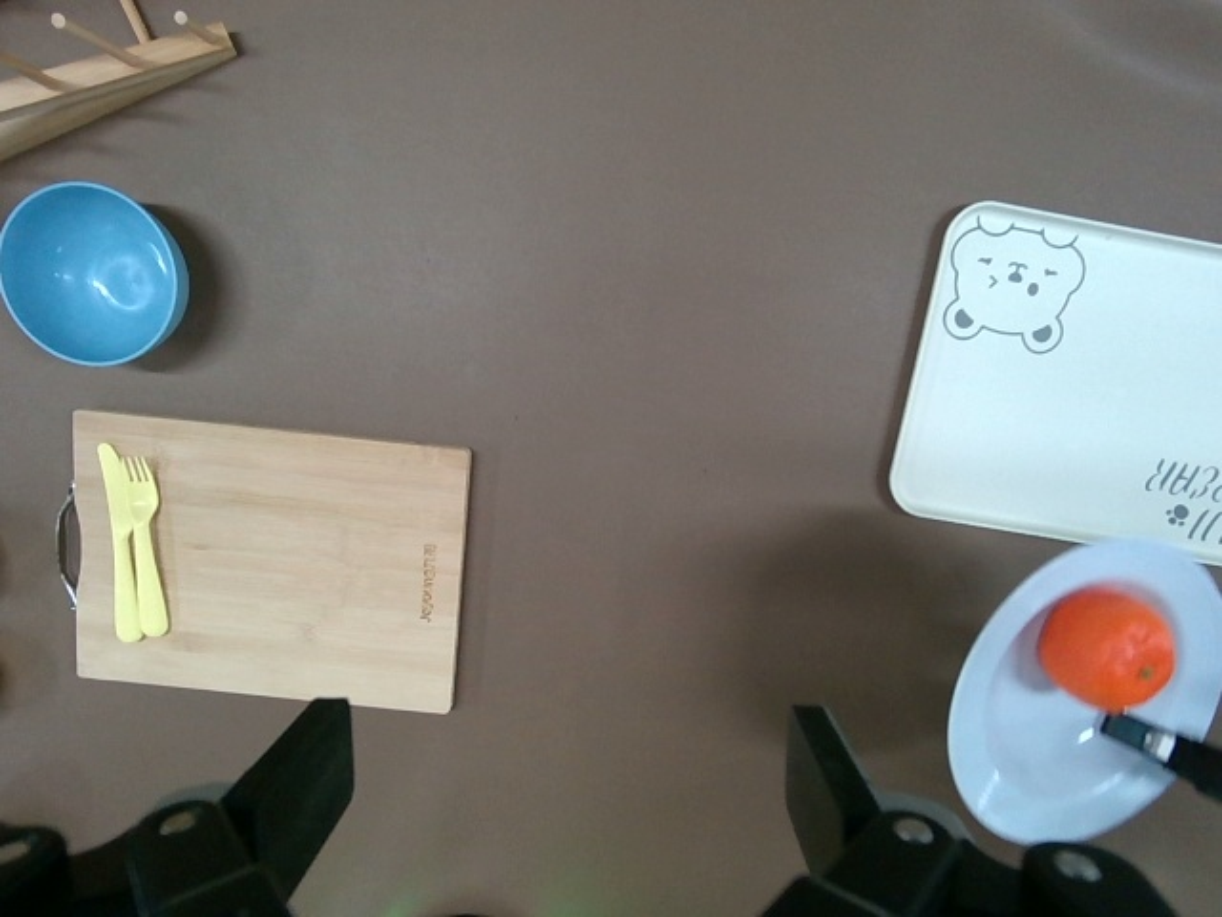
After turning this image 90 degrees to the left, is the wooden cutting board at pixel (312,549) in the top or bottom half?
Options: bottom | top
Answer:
bottom
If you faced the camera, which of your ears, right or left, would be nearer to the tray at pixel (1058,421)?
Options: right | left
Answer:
left
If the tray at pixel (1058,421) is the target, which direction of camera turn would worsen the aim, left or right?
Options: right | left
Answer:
left
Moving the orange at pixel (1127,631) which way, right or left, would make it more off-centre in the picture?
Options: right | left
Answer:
right
